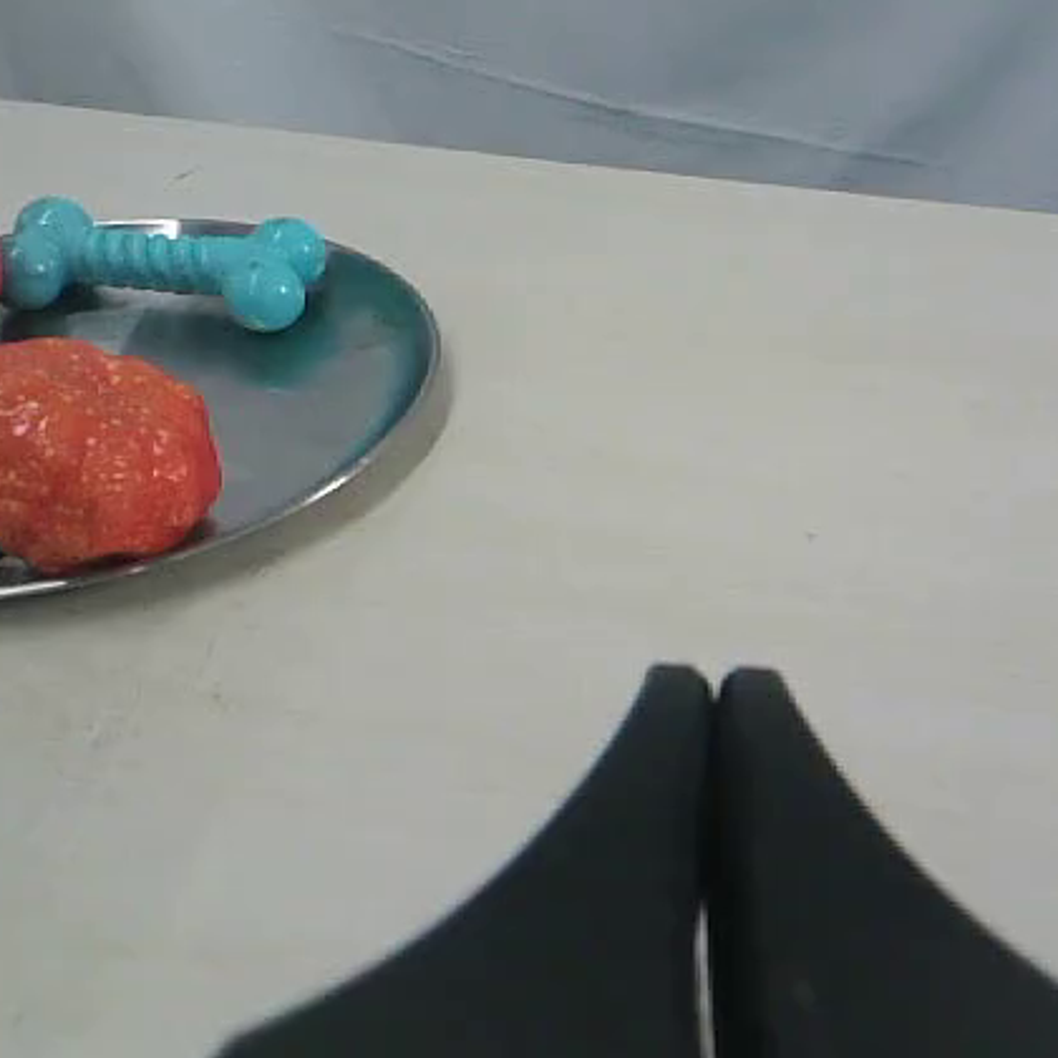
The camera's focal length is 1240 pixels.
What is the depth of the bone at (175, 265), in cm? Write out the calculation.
Physical span ≈ 12.6 cm
Edges: (2, 250), (318, 279)
Span in pixels = √((318 − 2)² + (279 − 250)²) = 317 px
Depth = focal length × physical span ÷ span in pixels = 1240 × 12.6 ÷ 317 = 49.3 cm
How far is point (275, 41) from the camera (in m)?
0.97
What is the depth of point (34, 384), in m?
0.38
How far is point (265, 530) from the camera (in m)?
0.42
